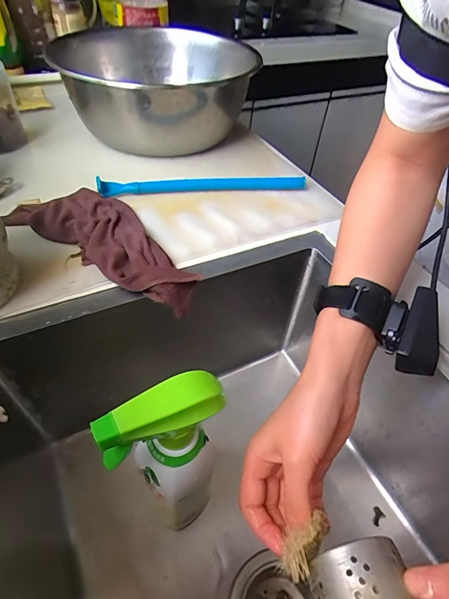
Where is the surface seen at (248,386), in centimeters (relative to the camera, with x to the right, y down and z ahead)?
(3.5, 12.5, 52.5)

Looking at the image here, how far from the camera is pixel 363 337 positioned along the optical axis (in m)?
0.286

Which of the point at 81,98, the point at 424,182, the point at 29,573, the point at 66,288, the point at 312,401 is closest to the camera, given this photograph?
the point at 312,401

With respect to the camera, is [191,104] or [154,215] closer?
[154,215]

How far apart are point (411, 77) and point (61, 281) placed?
0.340 m

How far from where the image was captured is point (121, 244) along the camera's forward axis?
38.6 cm

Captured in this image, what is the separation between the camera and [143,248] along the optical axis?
0.376 metres

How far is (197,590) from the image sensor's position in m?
0.359

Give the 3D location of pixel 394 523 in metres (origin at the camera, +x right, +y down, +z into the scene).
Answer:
(0.191, 0.251, 0.407)

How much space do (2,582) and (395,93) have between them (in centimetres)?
60.1

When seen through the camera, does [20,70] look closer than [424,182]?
No

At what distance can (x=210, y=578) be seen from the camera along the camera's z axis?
14.39 inches

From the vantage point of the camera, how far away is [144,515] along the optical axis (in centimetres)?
40.6

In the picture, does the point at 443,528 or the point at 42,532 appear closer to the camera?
the point at 42,532

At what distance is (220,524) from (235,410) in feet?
0.468

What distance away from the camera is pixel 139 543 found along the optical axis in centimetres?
39.0

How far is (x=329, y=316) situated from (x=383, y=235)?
0.271 ft

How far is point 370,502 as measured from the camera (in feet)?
1.395

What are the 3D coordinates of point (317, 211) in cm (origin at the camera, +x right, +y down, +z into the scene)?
(12.4, -11.7, 48.2)

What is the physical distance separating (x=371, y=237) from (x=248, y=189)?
0.803 feet

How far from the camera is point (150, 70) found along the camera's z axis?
2.308 ft

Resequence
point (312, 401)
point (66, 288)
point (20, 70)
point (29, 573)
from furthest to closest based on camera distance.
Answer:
point (20, 70) → point (29, 573) → point (66, 288) → point (312, 401)

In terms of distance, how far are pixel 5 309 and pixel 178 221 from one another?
8.33 inches
